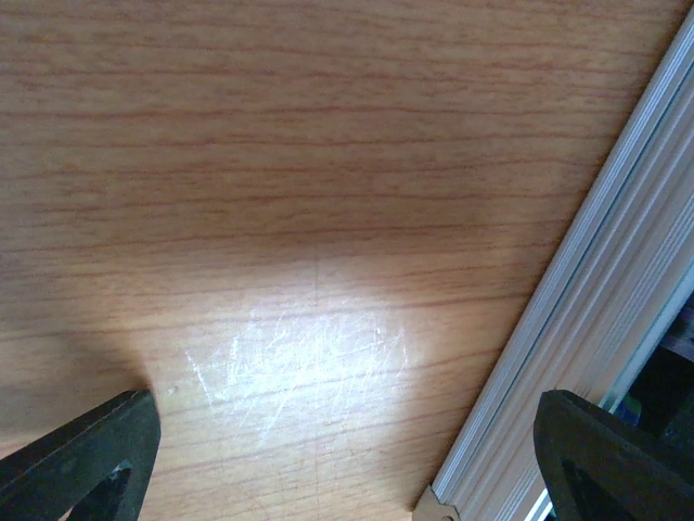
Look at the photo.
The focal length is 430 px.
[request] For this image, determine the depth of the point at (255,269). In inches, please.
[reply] I'd say 3.7in.
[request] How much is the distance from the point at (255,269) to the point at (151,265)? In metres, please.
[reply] Estimated: 0.021m.
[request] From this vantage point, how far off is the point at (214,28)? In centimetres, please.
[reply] It's 7.4cm away.
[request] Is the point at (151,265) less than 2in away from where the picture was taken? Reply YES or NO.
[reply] NO
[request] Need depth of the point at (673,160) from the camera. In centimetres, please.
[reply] It's roughly 9.3cm from the lens.
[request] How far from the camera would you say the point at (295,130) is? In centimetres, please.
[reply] Around 8.4cm.
